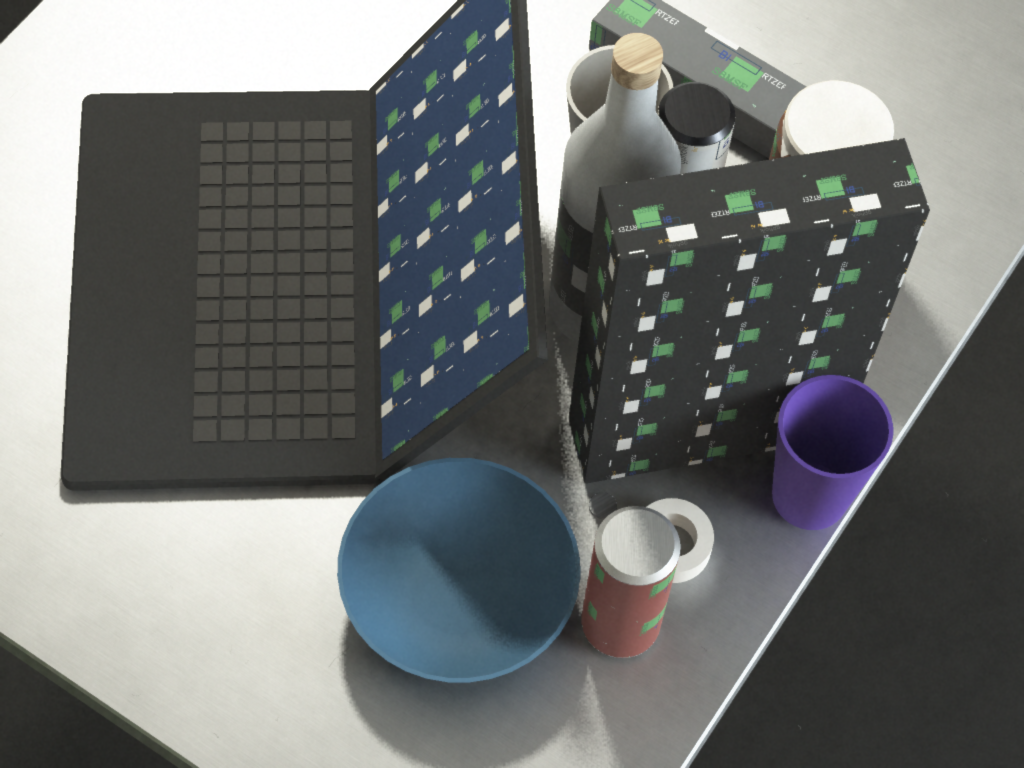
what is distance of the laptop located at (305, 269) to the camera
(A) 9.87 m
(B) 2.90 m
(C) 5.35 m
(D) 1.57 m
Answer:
(D)
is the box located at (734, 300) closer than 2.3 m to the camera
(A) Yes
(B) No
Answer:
(A)
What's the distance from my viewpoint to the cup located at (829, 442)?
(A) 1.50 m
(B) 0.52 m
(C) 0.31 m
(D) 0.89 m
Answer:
(A)
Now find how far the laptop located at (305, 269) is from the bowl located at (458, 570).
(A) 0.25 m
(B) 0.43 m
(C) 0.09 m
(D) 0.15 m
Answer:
(A)
